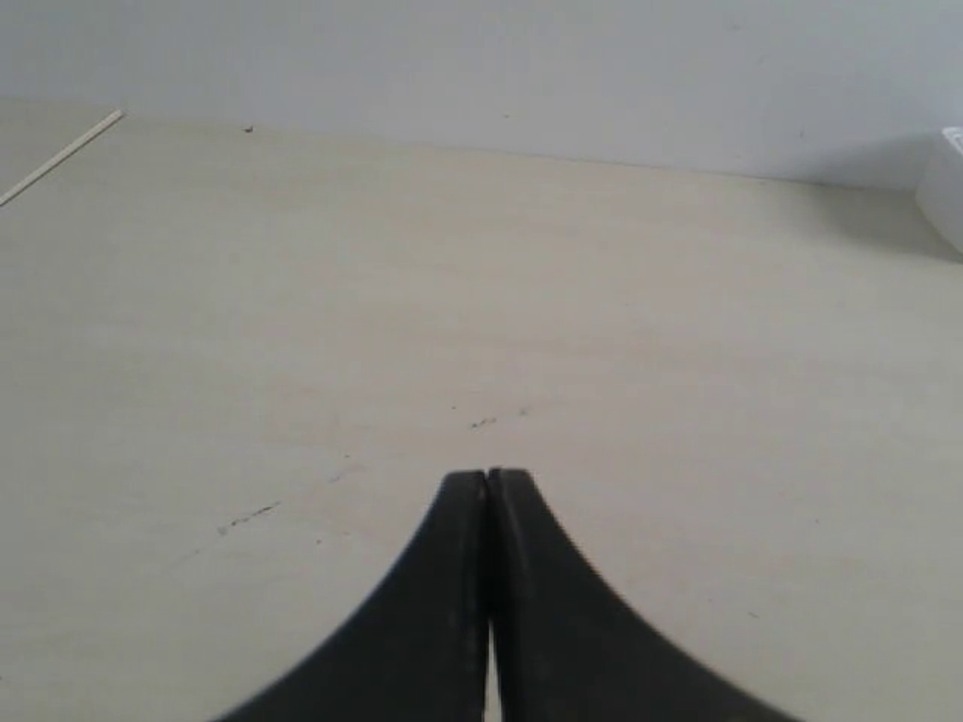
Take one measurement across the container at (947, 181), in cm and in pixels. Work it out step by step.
Actual size ≈ 8.7 cm
Opposite edges: (938, 133), (938, 233)
Size in the image = 233 - 133 = 100 px
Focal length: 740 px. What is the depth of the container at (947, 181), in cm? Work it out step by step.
Distance from the camera = focal length × actual size / size in the image = 740 × 8.7 / 100 = 64.4 cm
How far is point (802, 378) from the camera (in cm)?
43.4
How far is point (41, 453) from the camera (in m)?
0.35
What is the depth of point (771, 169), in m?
0.66
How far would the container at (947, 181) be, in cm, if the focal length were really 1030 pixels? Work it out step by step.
Distance from the camera = focal length × actual size / size in the image = 1030 × 8.7 / 100 = 89.6 cm
